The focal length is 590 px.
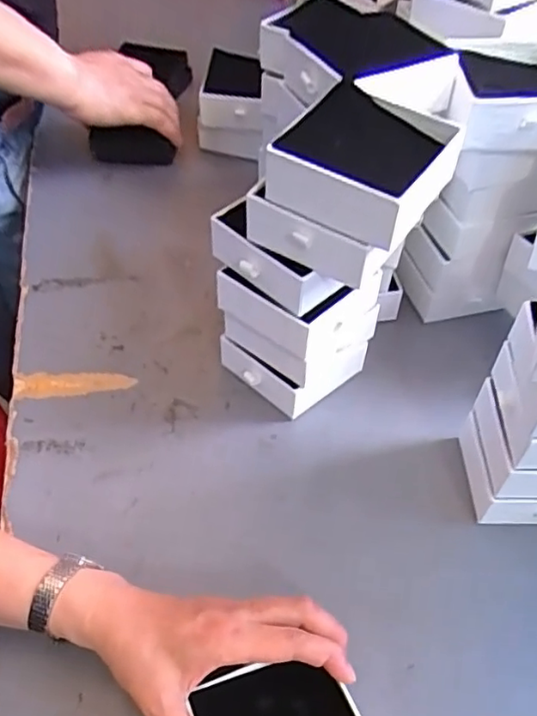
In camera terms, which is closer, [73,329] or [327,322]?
[327,322]

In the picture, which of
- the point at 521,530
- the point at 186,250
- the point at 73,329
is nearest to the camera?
the point at 521,530

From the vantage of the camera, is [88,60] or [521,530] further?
[88,60]

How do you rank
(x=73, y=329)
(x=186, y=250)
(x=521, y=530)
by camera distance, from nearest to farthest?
(x=521, y=530) → (x=73, y=329) → (x=186, y=250)

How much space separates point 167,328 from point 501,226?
0.976 ft

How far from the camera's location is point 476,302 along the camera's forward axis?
587 millimetres

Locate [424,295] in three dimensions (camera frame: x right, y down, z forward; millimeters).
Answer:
(145, -43, 588)

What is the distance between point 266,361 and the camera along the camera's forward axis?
19.35 inches

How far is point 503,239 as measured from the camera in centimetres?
55.3

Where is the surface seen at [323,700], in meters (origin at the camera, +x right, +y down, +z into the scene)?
(0.031, 0.189, 0.282)

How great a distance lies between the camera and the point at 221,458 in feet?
1.519

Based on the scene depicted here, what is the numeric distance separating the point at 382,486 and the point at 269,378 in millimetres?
129

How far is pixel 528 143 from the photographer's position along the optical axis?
0.482 meters

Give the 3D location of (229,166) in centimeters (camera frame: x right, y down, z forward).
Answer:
(-4.3, -19.5, 79.4)

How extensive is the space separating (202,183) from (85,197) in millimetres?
134

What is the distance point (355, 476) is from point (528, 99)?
10.53 inches

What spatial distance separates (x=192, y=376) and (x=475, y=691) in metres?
0.342

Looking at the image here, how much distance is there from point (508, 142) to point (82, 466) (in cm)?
38.5

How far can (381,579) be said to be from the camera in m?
0.381

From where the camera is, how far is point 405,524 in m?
0.414

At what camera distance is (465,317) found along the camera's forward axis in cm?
60.3

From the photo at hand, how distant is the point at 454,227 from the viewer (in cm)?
54.0
